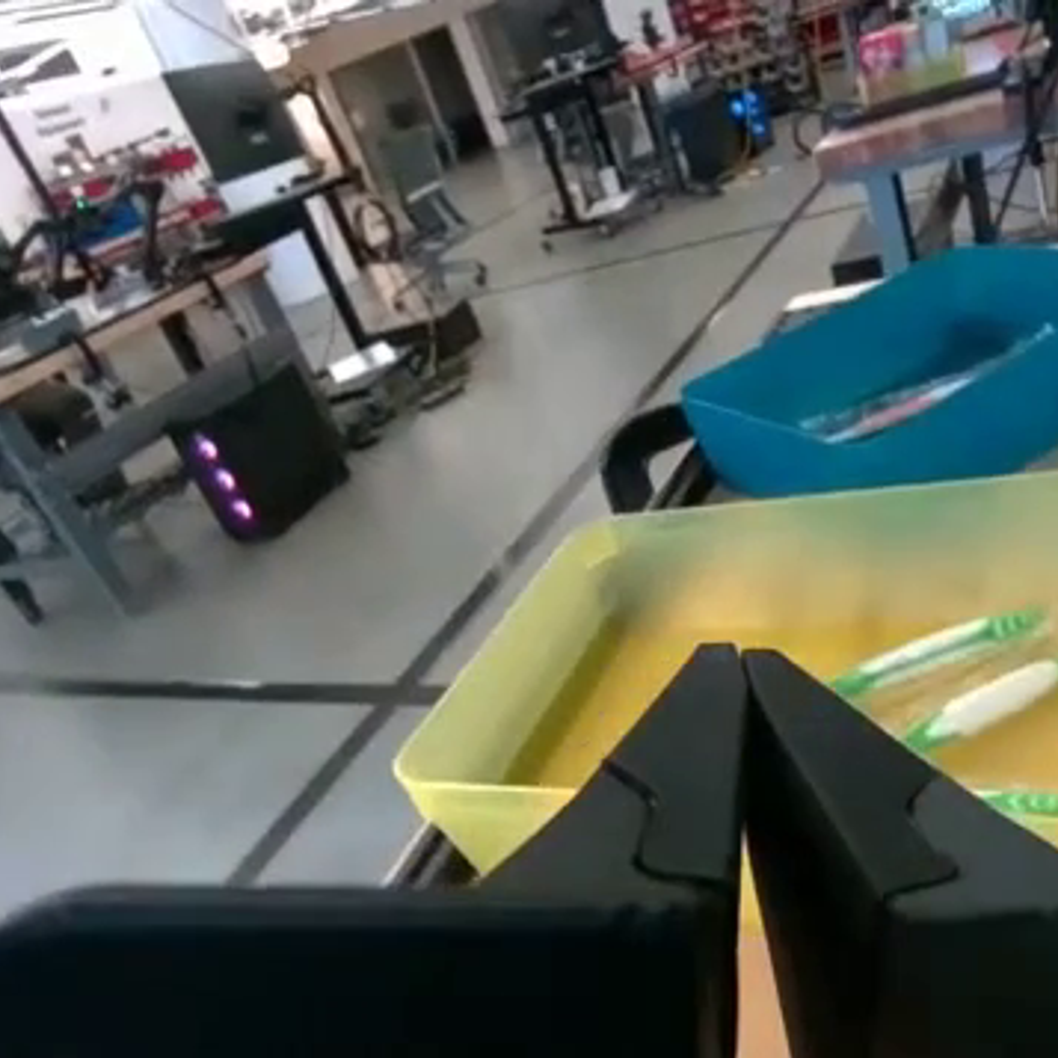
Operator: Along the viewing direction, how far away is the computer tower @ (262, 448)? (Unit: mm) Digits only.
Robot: 3333
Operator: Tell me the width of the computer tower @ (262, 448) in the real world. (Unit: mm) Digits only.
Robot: 538
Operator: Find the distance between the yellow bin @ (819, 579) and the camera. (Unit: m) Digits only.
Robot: 0.454
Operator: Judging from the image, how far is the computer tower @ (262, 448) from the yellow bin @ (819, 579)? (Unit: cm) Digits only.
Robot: 323.5
